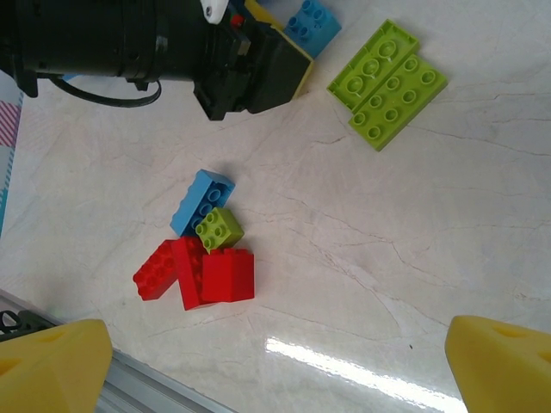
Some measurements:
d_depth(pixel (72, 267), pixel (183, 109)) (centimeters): 9.3
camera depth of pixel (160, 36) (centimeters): 19.5
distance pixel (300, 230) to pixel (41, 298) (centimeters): 45.5
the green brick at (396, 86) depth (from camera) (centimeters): 23.1
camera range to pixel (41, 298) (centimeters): 50.9
